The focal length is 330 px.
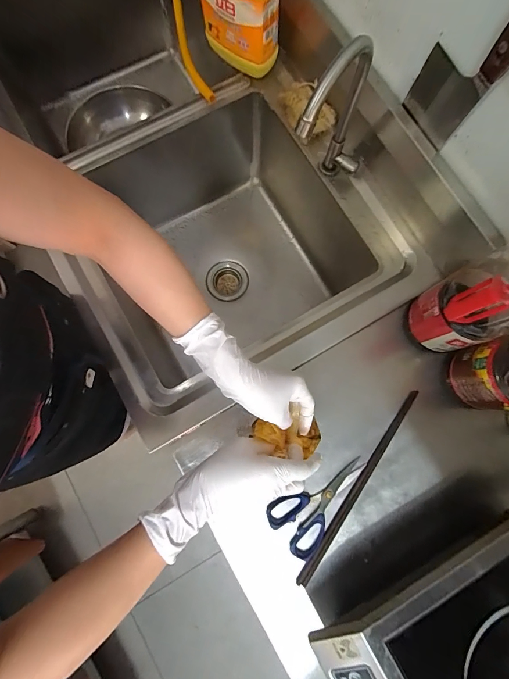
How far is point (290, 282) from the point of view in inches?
35.42

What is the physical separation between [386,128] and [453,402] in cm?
49.9

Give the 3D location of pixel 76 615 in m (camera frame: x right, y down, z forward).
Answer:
(-0.153, 0.237, 0.280)

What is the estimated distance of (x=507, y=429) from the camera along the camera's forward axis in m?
0.60

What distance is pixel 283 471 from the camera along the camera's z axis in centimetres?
34.5

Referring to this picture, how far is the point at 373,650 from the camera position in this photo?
421 millimetres

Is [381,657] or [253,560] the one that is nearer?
[381,657]

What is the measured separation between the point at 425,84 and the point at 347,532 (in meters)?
0.71

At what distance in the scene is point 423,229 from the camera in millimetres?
590

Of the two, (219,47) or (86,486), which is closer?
(219,47)

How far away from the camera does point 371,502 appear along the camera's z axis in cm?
55.0

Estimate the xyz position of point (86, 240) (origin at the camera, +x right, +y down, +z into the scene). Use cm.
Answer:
(-15.8, -9.3, 30.7)

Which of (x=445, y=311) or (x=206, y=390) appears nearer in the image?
(x=445, y=311)

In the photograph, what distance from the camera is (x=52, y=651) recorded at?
0.26 m

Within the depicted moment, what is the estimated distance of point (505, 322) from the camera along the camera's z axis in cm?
42.6

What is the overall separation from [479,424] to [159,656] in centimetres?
133.8

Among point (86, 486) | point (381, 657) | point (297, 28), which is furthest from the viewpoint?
point (86, 486)

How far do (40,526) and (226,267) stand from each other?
3.847ft

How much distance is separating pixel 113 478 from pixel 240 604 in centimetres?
67.8

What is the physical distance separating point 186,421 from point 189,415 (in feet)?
0.04

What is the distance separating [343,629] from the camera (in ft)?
1.46

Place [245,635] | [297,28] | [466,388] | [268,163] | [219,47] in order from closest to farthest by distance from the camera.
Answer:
1. [466,388]
2. [297,28]
3. [219,47]
4. [268,163]
5. [245,635]

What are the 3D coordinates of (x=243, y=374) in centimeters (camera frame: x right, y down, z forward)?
(-1.2, 3.8, 35.4)
